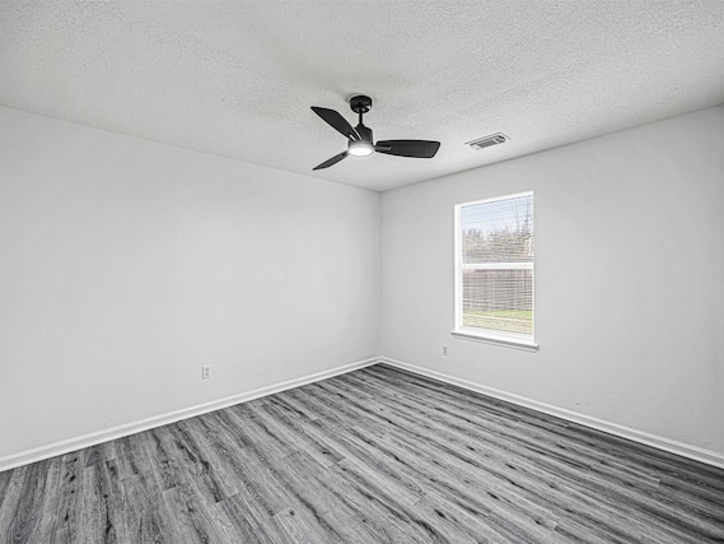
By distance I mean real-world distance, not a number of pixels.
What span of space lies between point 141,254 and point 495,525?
11.0 ft

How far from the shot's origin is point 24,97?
2.37 meters

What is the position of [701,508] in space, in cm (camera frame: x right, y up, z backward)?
(200, -139, -208)

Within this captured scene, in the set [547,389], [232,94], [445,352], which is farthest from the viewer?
[445,352]

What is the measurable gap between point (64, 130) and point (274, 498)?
10.3 feet

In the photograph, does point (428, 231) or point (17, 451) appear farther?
point (428, 231)

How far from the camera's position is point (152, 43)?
1838 mm

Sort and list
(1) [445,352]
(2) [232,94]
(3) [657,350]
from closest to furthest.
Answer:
(2) [232,94] < (3) [657,350] < (1) [445,352]

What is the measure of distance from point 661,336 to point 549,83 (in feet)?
7.04

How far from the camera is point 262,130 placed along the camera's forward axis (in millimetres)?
2961

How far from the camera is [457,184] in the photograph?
4277 mm

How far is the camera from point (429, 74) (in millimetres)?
2137

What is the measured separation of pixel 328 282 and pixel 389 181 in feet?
5.11

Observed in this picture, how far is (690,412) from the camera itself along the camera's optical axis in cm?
266

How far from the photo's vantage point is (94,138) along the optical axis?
288cm

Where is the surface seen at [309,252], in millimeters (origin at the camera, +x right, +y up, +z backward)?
(-664, 242, -4463)

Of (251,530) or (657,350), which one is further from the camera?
(657,350)

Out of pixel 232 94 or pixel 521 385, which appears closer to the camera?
pixel 232 94

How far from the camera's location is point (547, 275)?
11.4ft

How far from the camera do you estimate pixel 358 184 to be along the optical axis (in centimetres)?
482

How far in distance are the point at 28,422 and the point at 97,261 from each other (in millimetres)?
1268

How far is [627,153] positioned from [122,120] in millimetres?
4104

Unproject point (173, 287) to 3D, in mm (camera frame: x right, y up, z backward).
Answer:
(-1786, -145, -3316)
